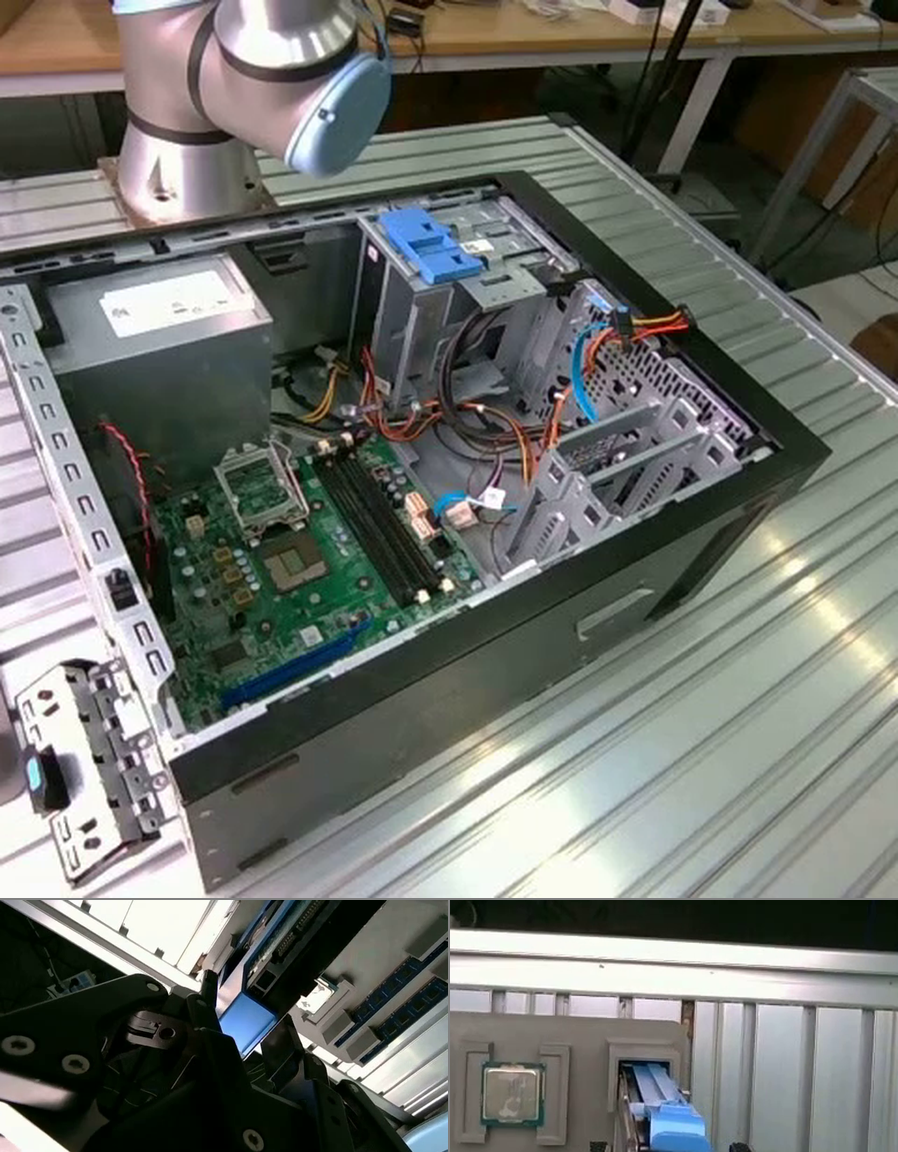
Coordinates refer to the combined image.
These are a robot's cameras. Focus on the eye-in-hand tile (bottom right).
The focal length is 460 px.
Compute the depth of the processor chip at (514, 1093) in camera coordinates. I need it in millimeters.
266 mm.
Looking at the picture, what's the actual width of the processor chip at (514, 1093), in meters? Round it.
0.04 m.
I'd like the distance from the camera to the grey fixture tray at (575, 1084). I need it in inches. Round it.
11 in.
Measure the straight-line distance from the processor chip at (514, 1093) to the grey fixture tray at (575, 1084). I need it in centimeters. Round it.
4 cm.
